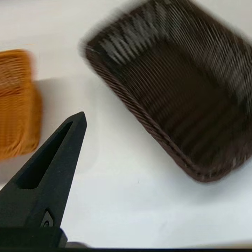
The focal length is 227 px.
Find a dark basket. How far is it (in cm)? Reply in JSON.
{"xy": [193, 90], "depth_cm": 40.6}
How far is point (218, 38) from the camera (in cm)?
36.0
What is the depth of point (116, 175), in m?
0.38
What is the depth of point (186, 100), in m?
0.40
